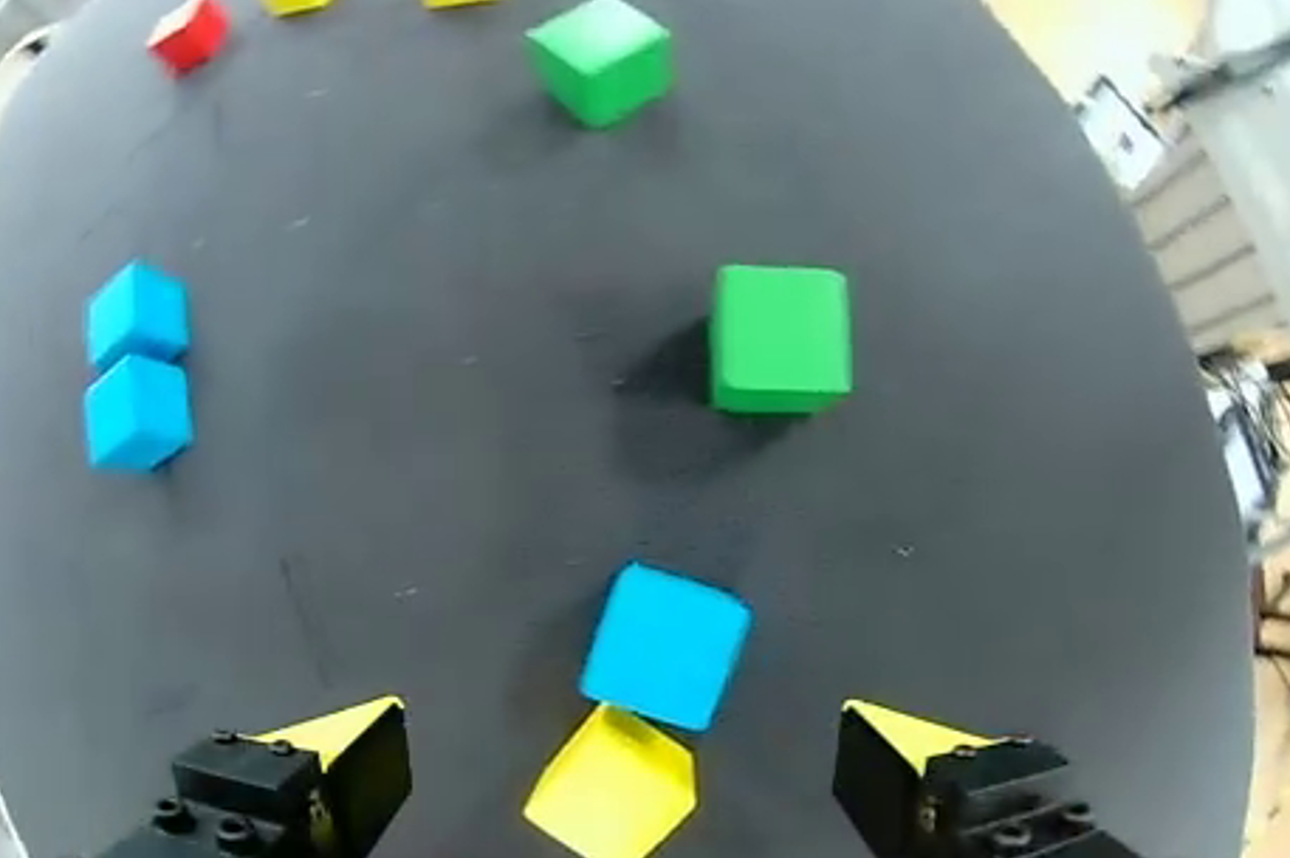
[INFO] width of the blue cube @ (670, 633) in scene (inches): 1.2
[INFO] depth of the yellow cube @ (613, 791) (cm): 12.4
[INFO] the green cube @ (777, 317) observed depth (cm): 12.7
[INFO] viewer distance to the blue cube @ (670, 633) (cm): 12.6
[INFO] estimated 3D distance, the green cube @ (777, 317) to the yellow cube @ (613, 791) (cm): 11.4
